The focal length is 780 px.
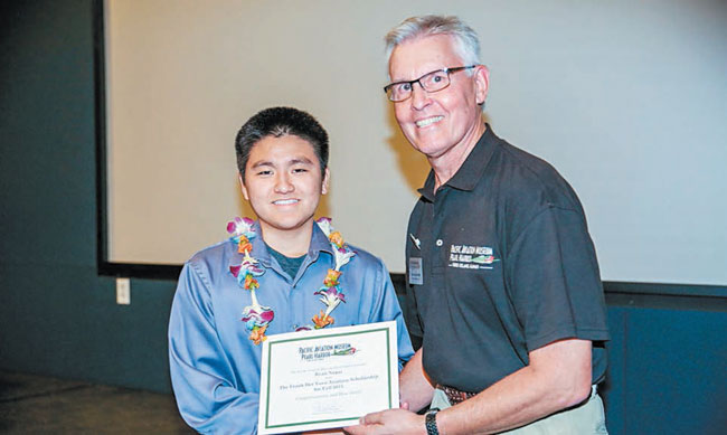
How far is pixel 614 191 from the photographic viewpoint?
3.46m

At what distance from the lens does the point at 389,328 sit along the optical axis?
2010 mm

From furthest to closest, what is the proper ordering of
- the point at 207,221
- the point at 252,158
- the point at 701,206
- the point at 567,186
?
the point at 207,221 > the point at 701,206 > the point at 252,158 > the point at 567,186

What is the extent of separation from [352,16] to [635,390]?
7.80 ft

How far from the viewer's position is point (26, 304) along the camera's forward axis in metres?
5.54

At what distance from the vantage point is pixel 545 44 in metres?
3.60

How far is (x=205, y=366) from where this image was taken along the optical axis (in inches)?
83.1

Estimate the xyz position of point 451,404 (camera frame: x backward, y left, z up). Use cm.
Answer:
(-197, -22, -47)

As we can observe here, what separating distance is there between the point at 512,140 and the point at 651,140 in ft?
2.10

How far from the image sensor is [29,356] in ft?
18.2

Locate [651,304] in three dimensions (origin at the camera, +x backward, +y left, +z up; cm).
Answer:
(-331, -123, -37)

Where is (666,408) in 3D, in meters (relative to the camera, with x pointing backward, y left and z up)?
(-3.23, -1.26, -0.80)

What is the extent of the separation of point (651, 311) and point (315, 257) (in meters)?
1.74

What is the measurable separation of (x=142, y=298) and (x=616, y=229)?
9.87 feet

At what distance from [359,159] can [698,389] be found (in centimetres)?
202

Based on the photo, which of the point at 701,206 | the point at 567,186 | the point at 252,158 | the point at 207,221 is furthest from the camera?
the point at 207,221

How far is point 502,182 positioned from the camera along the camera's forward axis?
5.97 feet

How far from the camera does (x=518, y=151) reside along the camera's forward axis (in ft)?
6.30

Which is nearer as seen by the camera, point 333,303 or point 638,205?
point 333,303

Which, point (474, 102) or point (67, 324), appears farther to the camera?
point (67, 324)

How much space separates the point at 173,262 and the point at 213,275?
116 inches

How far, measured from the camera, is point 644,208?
3393mm

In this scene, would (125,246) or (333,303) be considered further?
(125,246)
